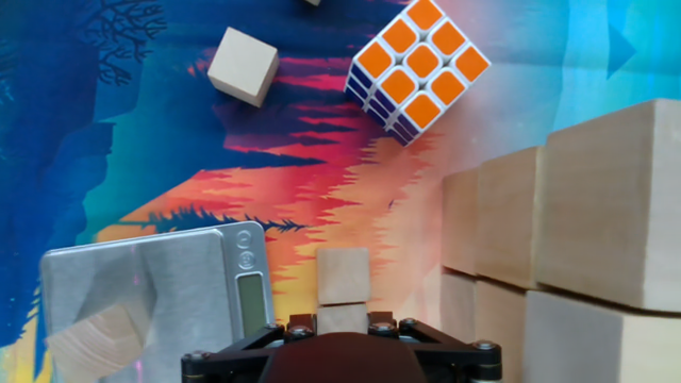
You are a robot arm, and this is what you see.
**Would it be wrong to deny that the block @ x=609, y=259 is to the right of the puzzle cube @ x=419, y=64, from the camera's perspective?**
yes

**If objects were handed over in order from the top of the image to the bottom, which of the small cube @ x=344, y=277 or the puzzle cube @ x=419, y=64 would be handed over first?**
the puzzle cube

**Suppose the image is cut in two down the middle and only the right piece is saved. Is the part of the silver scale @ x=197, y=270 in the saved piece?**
no

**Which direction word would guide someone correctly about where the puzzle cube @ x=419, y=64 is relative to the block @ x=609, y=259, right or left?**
left

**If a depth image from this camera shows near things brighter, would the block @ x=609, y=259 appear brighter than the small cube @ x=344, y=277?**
yes

